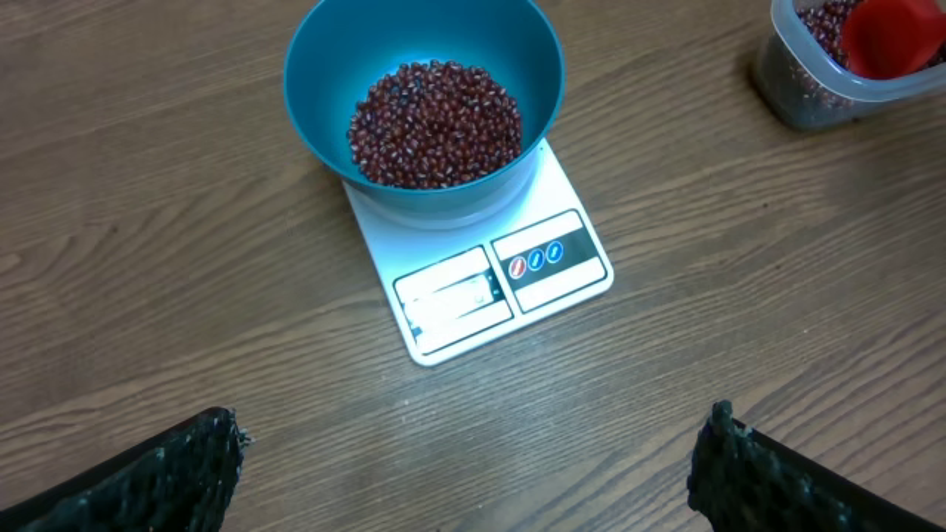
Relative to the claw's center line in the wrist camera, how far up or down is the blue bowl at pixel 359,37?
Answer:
up: 0.069 metres
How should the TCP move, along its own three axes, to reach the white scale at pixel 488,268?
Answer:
right: 0.010 metres; down: 0.074 metres; forward: 0.226 metres
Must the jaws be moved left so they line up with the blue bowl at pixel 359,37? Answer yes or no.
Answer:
yes
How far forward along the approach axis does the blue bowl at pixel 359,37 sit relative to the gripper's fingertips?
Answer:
0.294 metres
